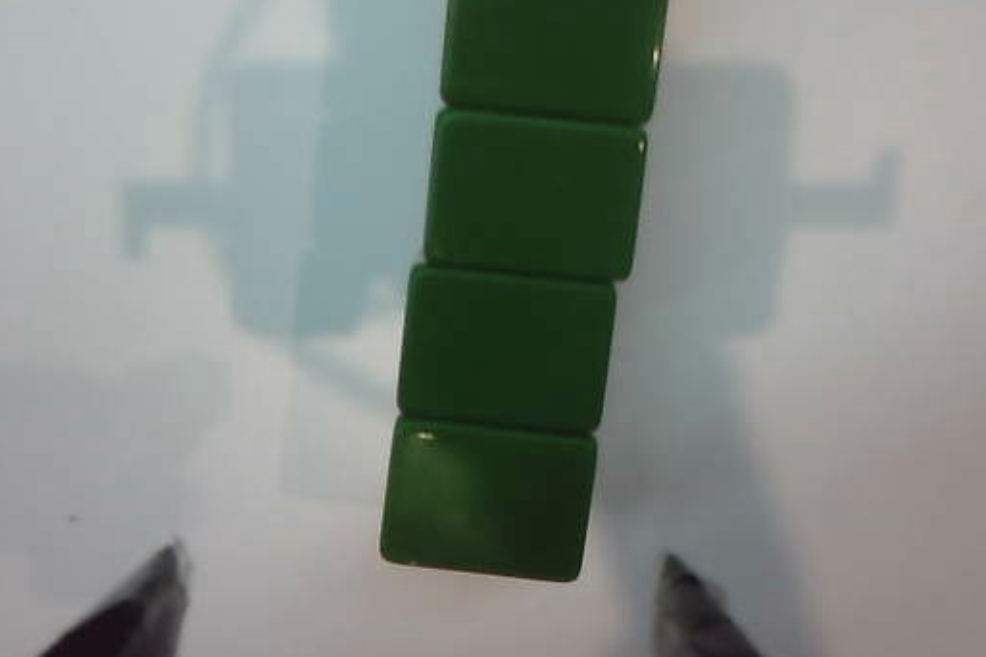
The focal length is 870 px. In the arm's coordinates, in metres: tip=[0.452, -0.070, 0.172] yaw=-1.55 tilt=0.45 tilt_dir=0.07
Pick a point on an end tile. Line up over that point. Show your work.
End tile: at (489, 498)
Going straight down, the gripper lands at: (466, 396)
Gap right in the image ≈ 0.006 m
Gap up in the image ≈ -0.022 m
Image right, in the arm's axes = (cos(yaw), sin(yaw)) = (cos(-1.55), sin(-1.55)) = (0.021, -1.000)
Image up, in the arm's axes = (-sin(yaw), cos(yaw)) = (1.000, 0.021)
Move = gap right × image right + gap up × image up = 0.006 × (0.021, -1.000) + (-0.022) × (1.000, 0.021) = (-0.022, -0.006) m
Goal = tip + move = (0.452, -0.070) + (-0.022, -0.006) = (0.430, -0.076) m
Distance to move = √((-0.022)² + (-0.006)²) = 0.023 m
Lined up before the move (within 0.02 m)? 0.023 ≥ 0.02, so no
